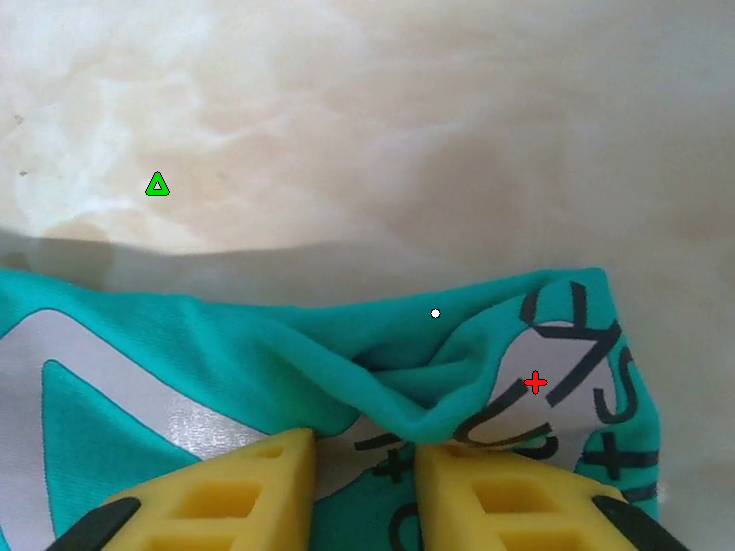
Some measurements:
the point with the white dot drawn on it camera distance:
8 cm
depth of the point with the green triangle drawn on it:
11 cm
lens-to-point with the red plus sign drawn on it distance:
7 cm
